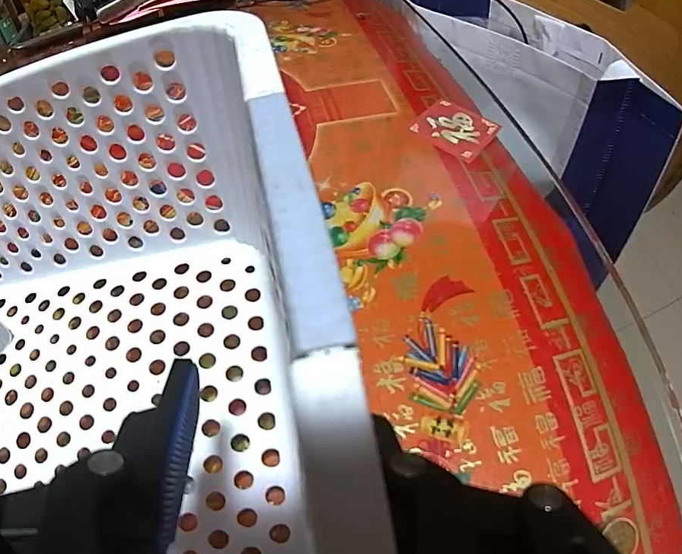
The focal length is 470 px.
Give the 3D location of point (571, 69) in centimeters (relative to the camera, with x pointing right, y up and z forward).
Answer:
(22.5, 18.6, 37.2)

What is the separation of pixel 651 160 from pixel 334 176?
347 millimetres

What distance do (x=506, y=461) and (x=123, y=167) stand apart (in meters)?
0.213

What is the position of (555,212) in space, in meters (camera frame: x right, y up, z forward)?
(0.132, 0.037, 0.262)

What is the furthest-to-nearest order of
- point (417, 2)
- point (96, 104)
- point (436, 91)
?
1. point (417, 2)
2. point (436, 91)
3. point (96, 104)

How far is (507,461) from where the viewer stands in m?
0.181

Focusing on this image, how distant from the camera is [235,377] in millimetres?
194

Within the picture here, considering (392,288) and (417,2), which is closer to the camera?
(392,288)

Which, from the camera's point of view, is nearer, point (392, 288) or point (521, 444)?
point (521, 444)

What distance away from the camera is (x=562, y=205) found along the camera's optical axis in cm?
26.7

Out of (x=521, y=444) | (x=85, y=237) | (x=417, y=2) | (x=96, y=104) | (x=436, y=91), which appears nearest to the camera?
(x=96, y=104)

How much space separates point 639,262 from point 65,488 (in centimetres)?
148.1

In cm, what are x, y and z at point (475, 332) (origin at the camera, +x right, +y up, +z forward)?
(6.5, -2.7, 21.7)

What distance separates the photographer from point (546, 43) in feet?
1.589

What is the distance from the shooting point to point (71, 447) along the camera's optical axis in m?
0.170

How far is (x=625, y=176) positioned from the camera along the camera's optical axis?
42.8cm

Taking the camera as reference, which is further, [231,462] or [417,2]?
[417,2]

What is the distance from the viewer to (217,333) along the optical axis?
20.4 cm

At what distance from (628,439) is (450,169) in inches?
7.39

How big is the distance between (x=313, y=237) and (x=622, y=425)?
0.624ft

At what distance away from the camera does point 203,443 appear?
174 millimetres

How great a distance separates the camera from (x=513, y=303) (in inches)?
8.92
